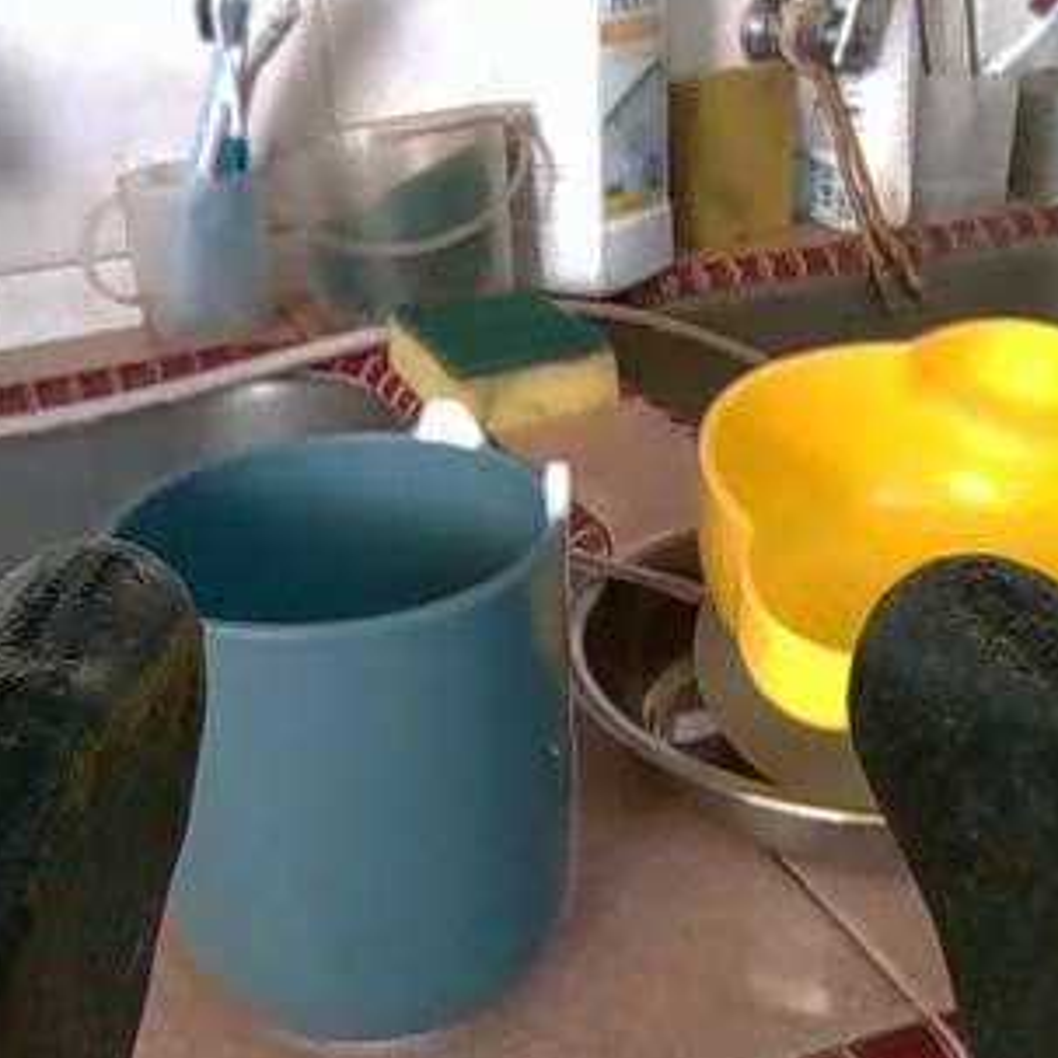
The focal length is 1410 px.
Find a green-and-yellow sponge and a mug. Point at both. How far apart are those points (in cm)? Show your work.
Green-and-yellow sponge: pixel (515, 361), depth ≈ 55.1 cm
Mug: pixel (375, 860), depth ≈ 23.5 cm
Gap in the image plane ≈ 12.5 cm
Depth gap = 55.1 − 23.5 = 31.6 cm
Distance = √(gap in the image plane² + depth gap²) = √(12.5² + 31.6²) = 34.0 cm
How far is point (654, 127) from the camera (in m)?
0.690
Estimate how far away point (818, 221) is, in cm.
80.2
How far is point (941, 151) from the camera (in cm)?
78.0
